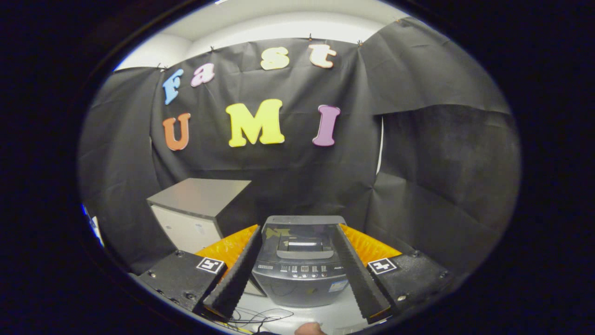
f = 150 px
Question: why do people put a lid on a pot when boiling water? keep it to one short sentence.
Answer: a lid traps heat so the water boils faster.

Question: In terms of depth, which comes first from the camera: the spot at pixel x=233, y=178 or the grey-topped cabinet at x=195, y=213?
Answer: the grey-topped cabinet at x=195, y=213

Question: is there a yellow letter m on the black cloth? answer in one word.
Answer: yes

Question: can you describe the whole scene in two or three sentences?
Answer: a wide fisheye view shows a space lined with black cloth, with colourful letters spelling "fast umi" hung on it. a pale cabinet with a grey top stands on the left, and a dark boxy machine with buttons on its front sits in the middle. two gripper fingers with orange parts and black-and-white square markers reach in from the bottom.

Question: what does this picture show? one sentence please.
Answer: it's a fisheye view from a gripper facing a dark boxy machine, with a pale cabinet and colourful letters on black cloth behind it.

